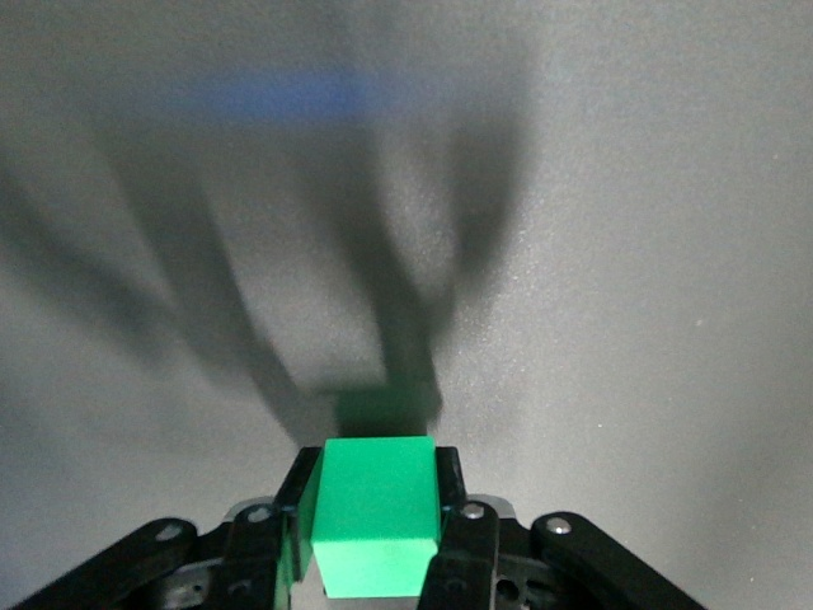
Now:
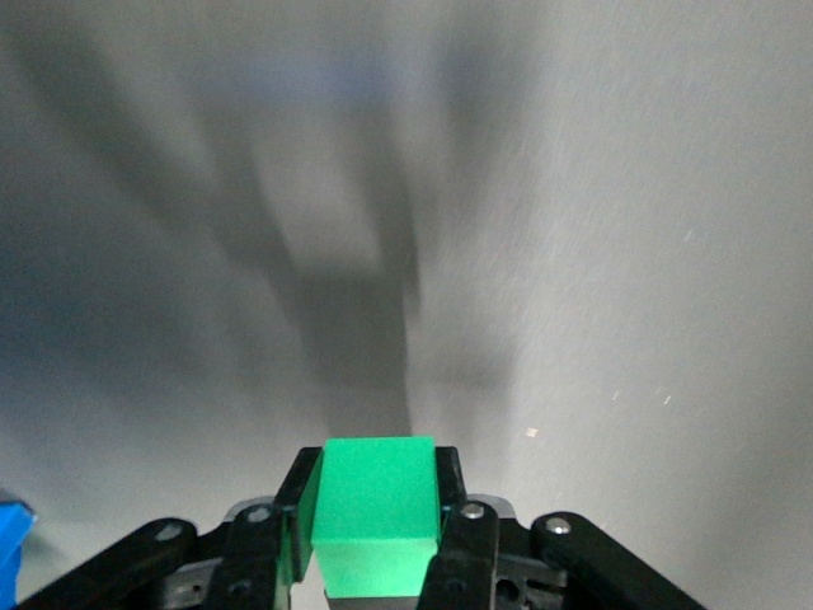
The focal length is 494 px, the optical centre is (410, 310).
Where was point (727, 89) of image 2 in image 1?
[616, 327]
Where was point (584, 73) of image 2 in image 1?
[482, 323]
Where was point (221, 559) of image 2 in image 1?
on the gripper
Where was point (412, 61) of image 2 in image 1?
[310, 325]
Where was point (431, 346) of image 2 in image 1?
hidden
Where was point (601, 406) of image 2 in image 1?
hidden
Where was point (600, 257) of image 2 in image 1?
[515, 447]
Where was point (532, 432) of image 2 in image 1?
hidden
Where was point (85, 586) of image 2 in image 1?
on the gripper
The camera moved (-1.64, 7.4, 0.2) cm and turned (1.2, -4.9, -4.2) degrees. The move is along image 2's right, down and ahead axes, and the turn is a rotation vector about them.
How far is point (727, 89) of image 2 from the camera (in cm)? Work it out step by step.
Same point in image 1: (616, 327)
Lens distortion: small
Corrected for the turn = (616, 327) rotated by (-1.2, 4.9, 4.2) degrees = (666, 356)
Parallax in y = 356 − 89 = 267 px
Pixels from centre = 356 − 310 = 46 px
Depth = (focal length × move down − pixels from centre × move ahead) ÷ parallax = (494 × 7.4 − 46 × 0.2) ÷ 267 = (3655.6 − 9.2) ÷ 267 = 3646.4 ÷ 267 = 13.7 cm
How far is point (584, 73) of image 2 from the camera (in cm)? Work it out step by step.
Same point in image 1: (482, 323)
Lens distortion: small
Corrected for the turn = (482, 323) rotated by (-1.2, 4.9, 4.2) degrees = (524, 341)
Parallax in y = 341 − 73 = 268 px
Pixels from centre = 341 − 310 = 31 px
Depth = (focal length × move down − pixels from centre × move ahead) ÷ parallax = (494 × 7.4 − 31 × 0.2) ÷ 268 = (3655.6 − 6.2) ÷ 268 = 3649.4 ÷ 268 = 13.6 cm
